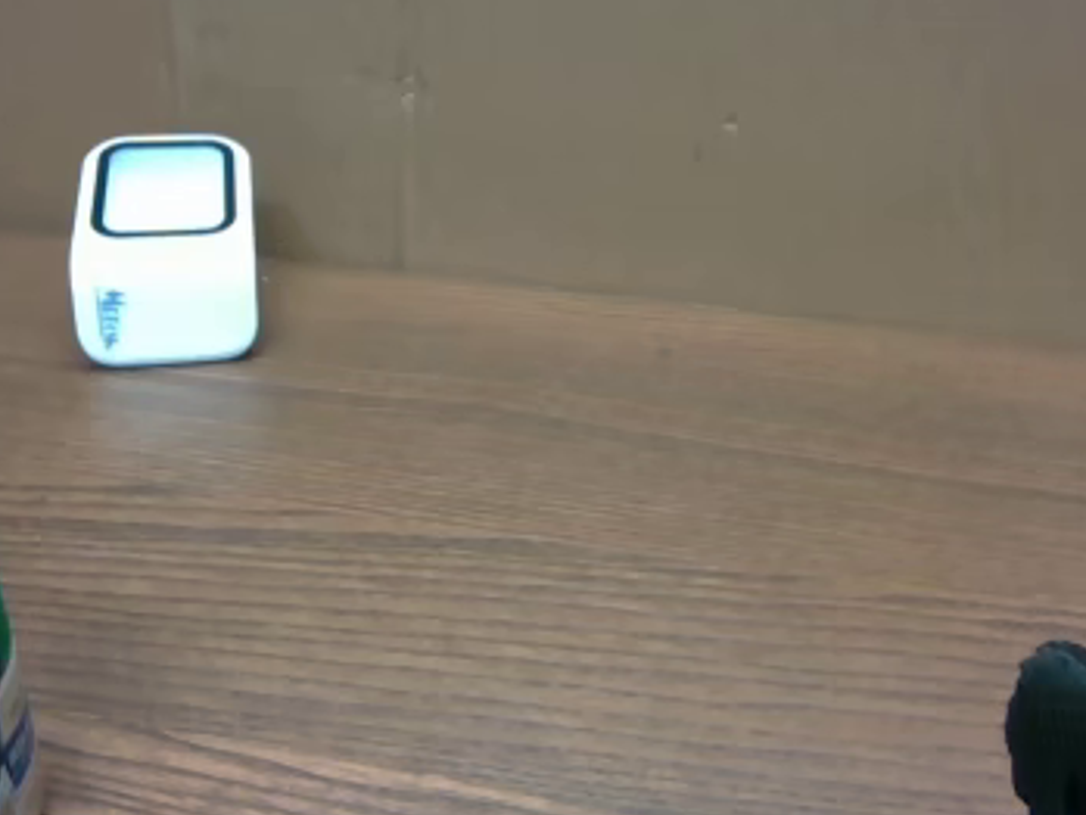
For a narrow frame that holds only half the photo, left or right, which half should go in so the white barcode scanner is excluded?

right

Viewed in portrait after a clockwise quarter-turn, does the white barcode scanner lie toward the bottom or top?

top

